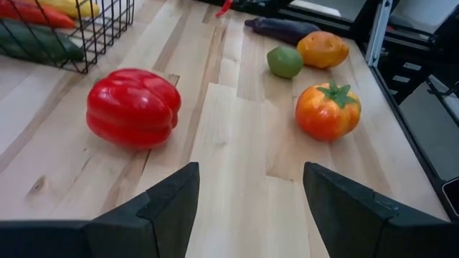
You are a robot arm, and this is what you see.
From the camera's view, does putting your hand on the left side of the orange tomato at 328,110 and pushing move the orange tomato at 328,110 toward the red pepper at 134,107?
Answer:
no
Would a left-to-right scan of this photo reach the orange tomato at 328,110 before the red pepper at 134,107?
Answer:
no
